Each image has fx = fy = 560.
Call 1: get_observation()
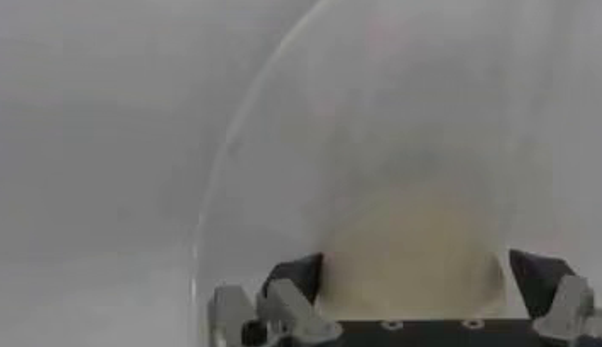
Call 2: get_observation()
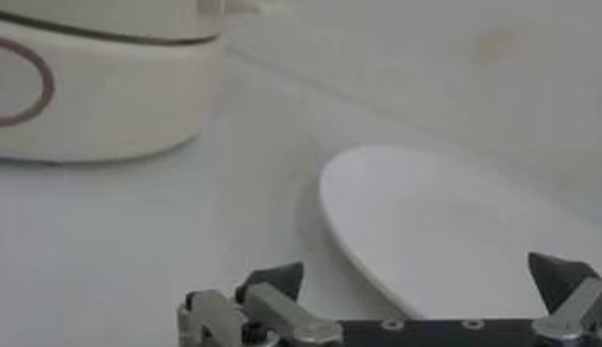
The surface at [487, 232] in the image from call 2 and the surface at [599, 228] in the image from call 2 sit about 22cm from each other.
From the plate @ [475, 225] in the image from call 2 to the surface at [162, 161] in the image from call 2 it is 26cm.
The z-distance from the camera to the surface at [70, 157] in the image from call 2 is 37cm.
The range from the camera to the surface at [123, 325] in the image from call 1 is 24cm.
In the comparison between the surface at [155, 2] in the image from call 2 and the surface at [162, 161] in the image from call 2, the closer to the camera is the surface at [155, 2] in the image from call 2.
